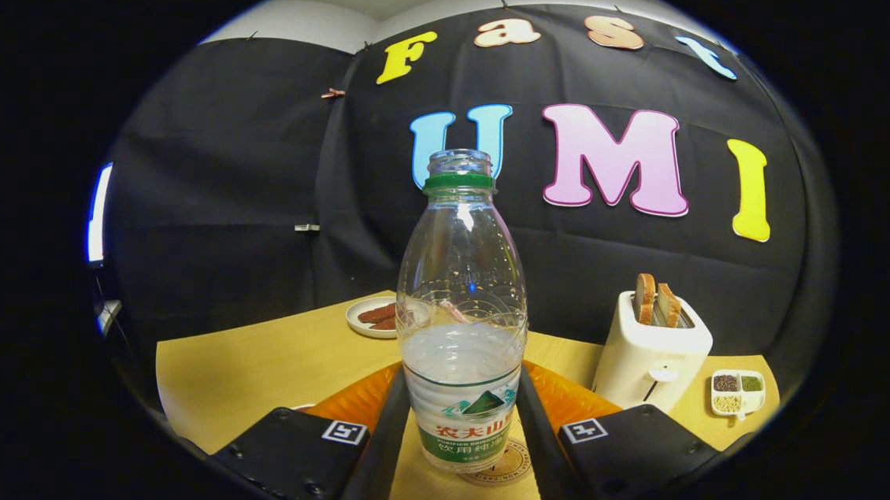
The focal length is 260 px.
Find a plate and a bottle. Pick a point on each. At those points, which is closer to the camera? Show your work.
Plate: pixel (383, 301), depth ≈ 66.6 cm
Bottle: pixel (460, 294), depth ≈ 9.6 cm
Comparison: 9.6 < 66.6
Answer: bottle
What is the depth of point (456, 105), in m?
0.64
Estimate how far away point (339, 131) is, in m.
0.91
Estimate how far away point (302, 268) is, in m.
0.91
